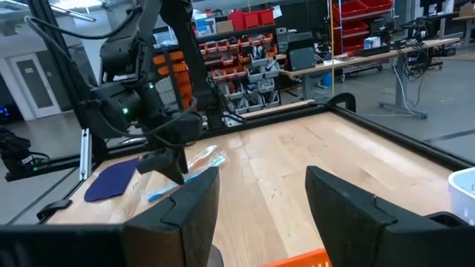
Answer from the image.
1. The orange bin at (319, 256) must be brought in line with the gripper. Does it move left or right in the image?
Left
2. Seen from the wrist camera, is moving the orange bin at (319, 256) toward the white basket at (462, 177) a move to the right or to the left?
Right
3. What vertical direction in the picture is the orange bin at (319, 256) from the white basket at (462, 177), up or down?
Down
